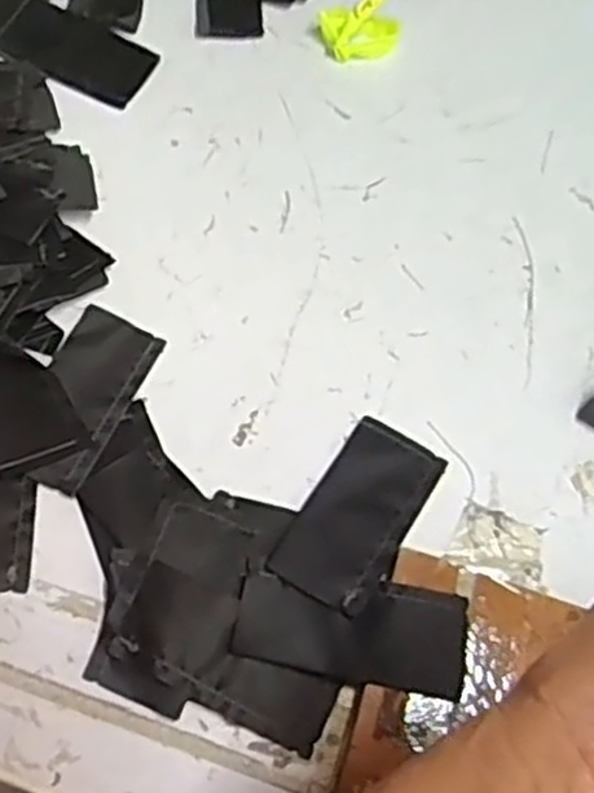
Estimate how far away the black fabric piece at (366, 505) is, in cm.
50.3
